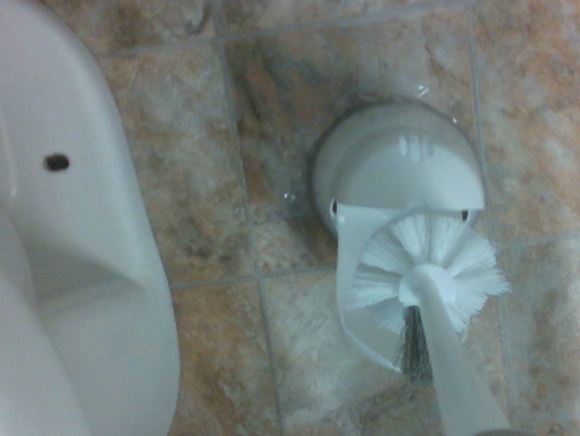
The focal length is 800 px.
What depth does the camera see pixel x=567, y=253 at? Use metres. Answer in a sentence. Its depth is about 0.629 meters.
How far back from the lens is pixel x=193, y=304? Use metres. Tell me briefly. 0.663 meters.
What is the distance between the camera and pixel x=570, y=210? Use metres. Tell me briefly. 0.623 meters or so.
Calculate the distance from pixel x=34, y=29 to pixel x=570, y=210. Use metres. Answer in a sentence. The distance is about 0.434 meters.
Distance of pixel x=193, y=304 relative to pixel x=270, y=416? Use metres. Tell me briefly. 0.115 meters
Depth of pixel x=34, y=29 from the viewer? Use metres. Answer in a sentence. That's 0.620 meters.
